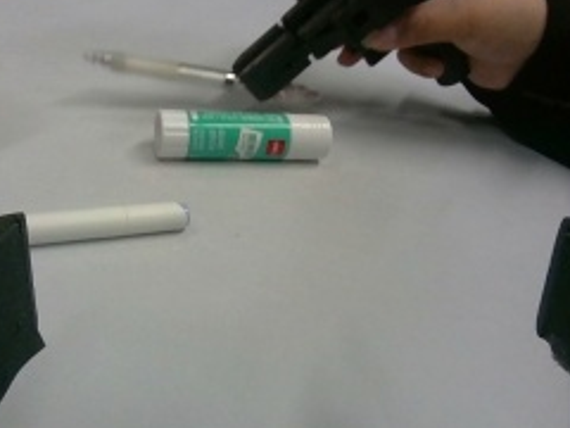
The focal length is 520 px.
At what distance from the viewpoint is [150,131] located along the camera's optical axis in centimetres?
29.2

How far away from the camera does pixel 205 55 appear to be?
1.315 feet

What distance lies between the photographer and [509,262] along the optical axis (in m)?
0.268

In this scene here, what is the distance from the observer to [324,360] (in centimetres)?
19.1

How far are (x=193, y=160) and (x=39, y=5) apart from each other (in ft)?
0.834

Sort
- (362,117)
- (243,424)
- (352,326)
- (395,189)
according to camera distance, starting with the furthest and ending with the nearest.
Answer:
(362,117) → (395,189) → (352,326) → (243,424)

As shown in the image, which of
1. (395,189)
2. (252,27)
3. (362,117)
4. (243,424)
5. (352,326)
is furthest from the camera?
(252,27)

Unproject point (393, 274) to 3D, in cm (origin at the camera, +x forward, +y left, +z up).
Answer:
(23.9, -4.8, -2.7)

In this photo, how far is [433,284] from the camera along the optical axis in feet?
0.790

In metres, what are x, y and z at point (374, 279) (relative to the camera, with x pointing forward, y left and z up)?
(0.234, -0.039, -0.029)

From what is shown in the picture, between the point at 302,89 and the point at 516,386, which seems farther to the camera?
the point at 302,89

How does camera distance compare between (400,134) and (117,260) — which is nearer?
(117,260)

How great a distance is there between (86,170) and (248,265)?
0.097 m

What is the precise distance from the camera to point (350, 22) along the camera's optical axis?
28.7cm

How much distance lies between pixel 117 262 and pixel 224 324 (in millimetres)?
51

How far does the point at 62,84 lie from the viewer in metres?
0.315

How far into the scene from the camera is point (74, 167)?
249mm

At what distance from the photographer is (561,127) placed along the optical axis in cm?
36.3

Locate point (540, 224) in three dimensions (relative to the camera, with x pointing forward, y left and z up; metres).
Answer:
(0.305, -0.143, -0.006)

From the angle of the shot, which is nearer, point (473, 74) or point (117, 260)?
point (117, 260)

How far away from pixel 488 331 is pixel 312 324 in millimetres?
77

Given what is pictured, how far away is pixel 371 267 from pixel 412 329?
3.6 cm
